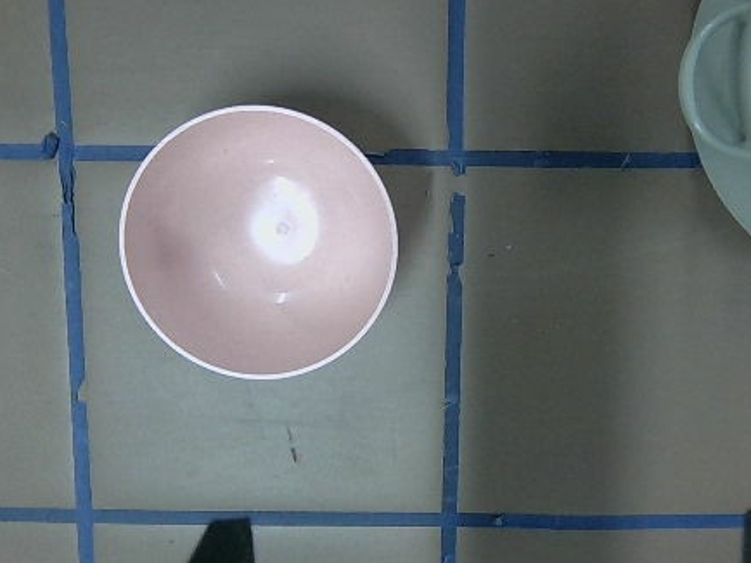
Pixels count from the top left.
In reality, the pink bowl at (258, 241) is 5.8 inches wide.
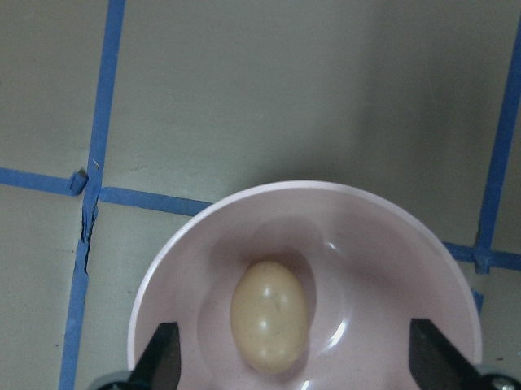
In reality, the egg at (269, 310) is 1.6 inches wide.
